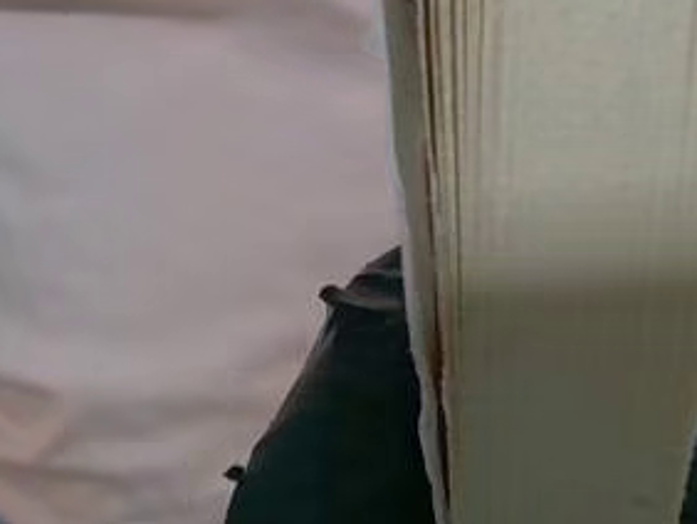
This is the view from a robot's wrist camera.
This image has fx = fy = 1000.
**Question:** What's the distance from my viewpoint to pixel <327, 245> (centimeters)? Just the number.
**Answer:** 38.7

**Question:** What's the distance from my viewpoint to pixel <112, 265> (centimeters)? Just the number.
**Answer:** 38.0

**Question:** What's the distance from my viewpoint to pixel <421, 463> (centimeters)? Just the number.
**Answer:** 7.2

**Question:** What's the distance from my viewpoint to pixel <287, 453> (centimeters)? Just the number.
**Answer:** 7.5

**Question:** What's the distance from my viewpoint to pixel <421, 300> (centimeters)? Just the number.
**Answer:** 6.6

